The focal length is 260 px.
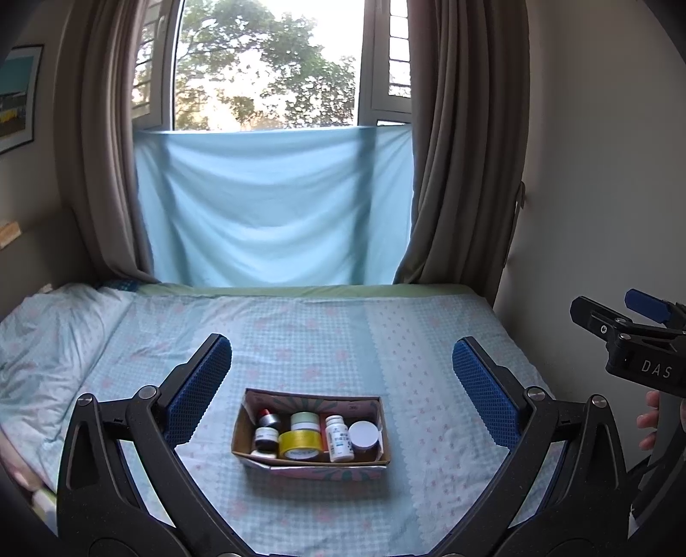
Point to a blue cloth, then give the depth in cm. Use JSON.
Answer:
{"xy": [274, 206], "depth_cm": 110.8}

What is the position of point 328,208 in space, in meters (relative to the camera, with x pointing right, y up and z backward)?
(-0.064, 0.237, -1.135)

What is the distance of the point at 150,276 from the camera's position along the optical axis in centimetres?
102.7

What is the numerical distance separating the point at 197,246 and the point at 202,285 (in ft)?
0.750

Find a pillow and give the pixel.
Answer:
[51, 333]

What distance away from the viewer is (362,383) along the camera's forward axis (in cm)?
67.6

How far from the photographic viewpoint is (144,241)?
1008mm

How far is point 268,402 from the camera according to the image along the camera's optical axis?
55.0 centimetres

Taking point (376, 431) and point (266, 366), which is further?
point (266, 366)

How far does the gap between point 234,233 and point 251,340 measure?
0.559m

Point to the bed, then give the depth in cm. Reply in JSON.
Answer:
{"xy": [428, 342], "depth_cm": 81.1}

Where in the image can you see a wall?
[600,171]

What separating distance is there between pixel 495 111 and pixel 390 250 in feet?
2.631

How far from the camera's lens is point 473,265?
44.09 inches

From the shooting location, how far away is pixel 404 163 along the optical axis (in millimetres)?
1071

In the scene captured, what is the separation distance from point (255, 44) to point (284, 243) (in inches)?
36.87

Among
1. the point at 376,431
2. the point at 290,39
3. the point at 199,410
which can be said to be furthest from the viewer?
the point at 290,39

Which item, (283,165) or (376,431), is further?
(283,165)

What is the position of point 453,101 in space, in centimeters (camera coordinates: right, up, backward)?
(38.5, 55.9, -73.5)

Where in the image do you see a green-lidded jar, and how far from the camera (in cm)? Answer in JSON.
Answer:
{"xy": [305, 420], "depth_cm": 50.9}

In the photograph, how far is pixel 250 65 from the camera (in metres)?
0.843

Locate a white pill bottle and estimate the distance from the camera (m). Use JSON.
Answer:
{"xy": [338, 436], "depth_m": 0.462}

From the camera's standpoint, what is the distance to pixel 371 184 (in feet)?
3.622
